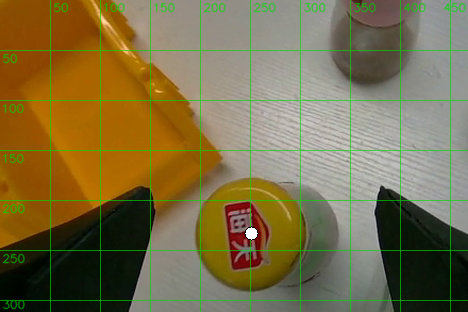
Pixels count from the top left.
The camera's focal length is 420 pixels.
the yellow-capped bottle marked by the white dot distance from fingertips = 3.1 centimetres
